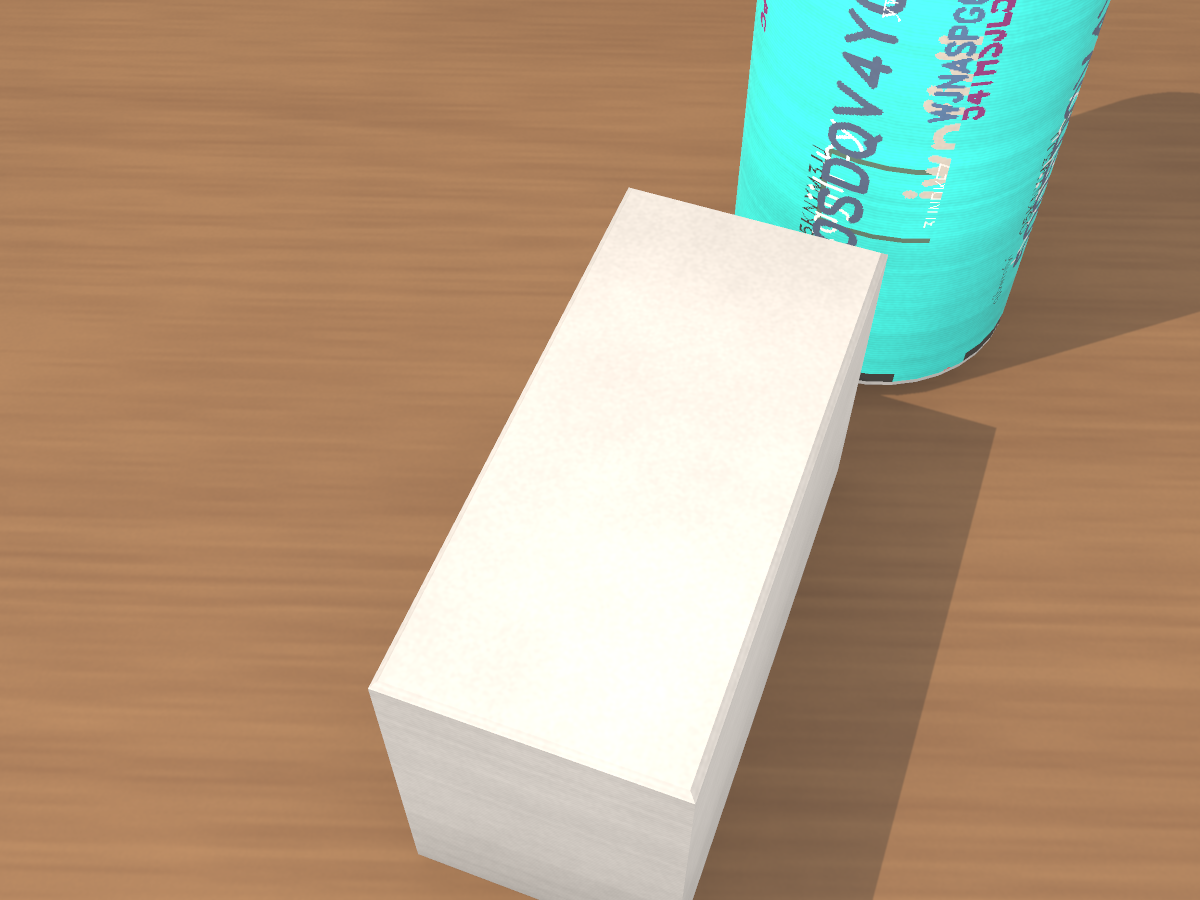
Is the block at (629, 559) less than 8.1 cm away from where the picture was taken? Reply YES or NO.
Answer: NO
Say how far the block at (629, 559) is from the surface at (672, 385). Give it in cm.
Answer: 2.8 cm
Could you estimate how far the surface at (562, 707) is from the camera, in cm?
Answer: 16.2 cm
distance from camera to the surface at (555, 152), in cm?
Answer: 30.0 cm
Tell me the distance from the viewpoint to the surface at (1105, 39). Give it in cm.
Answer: 32.2 cm
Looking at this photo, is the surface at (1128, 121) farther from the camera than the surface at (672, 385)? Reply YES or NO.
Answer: YES
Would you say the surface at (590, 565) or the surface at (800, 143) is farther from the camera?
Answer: The surface at (800, 143)
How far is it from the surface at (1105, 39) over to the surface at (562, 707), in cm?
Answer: 23.5 cm
